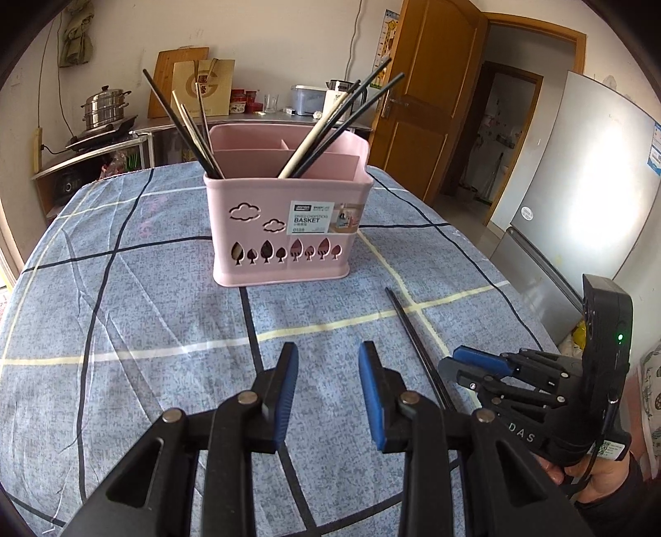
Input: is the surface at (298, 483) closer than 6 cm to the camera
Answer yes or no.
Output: no
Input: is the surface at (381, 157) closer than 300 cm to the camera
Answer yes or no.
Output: yes
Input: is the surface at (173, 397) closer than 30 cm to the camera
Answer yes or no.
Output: yes
